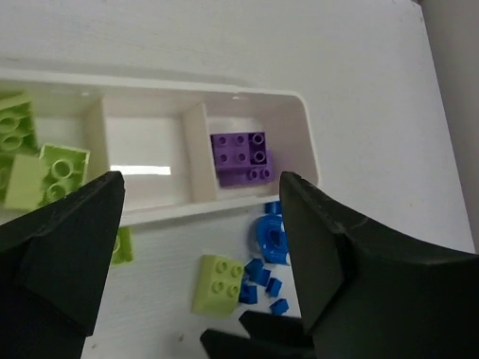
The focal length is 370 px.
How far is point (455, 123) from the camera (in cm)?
69.1
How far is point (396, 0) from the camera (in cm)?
67.4
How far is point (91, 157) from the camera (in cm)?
27.5
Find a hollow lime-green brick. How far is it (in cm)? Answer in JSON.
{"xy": [220, 279], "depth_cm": 30.5}
